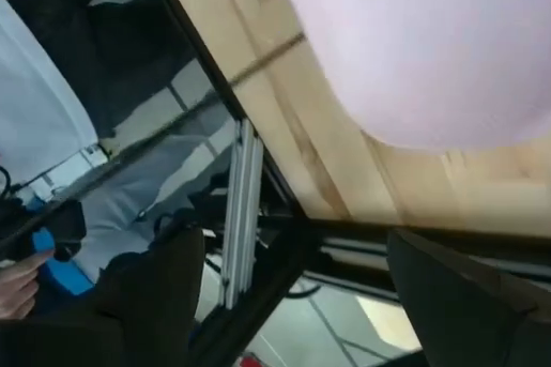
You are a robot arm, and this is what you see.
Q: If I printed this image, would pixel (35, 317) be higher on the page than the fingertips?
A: No.
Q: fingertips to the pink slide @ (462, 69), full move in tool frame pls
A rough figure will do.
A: Right: 3 in / up: 2 in / forward: 3 in.
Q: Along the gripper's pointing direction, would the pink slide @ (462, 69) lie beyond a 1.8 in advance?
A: Yes.
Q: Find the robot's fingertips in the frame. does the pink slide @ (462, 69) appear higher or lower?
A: Higher.
